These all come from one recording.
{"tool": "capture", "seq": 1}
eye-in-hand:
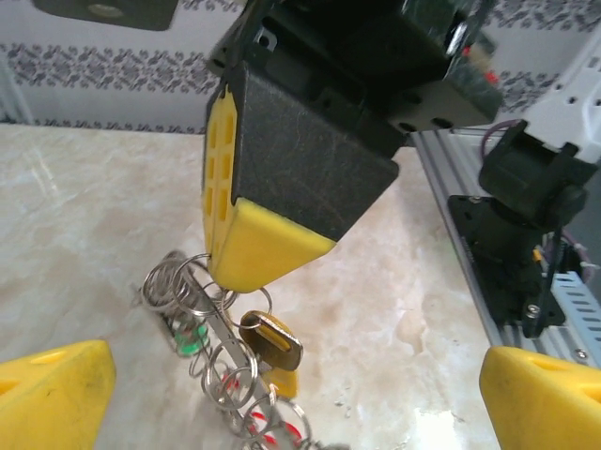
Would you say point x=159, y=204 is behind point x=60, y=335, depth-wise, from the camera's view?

Yep

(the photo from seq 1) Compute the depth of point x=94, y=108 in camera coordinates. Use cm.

It's roughly 67.5 cm from the lens.

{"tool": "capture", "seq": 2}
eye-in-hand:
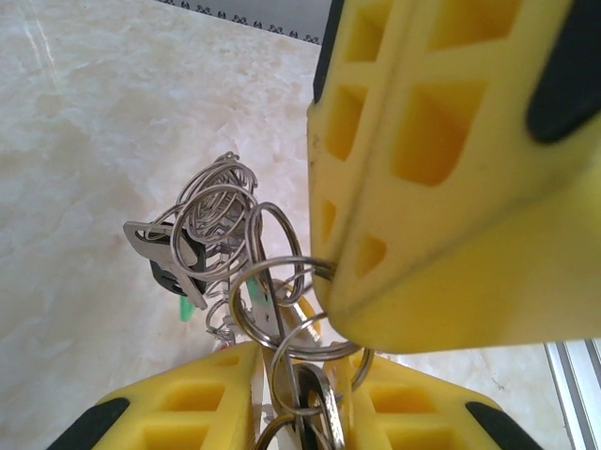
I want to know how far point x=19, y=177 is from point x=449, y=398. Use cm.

They're about 35.7 cm apart.

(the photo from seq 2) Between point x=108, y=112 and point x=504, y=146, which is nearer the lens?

I'd say point x=504, y=146.

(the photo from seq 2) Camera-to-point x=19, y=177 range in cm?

Approximately 30.3 cm.

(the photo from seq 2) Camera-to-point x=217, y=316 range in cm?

Maybe 26.8 cm.

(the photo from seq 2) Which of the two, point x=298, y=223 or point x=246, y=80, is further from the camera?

Point x=246, y=80 is further away.

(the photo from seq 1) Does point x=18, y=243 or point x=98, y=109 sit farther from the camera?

My answer is point x=98, y=109.

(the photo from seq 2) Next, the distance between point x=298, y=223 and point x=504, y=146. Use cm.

Close to 30.2 cm.

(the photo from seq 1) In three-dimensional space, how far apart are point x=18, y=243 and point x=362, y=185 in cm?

Looks like 45.5 cm.

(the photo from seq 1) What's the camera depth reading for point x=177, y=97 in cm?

That's 65.2 cm.

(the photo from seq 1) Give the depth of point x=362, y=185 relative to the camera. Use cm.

Maybe 11.5 cm.

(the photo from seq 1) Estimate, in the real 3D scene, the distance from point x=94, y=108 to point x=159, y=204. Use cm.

They're about 33.5 cm apart.

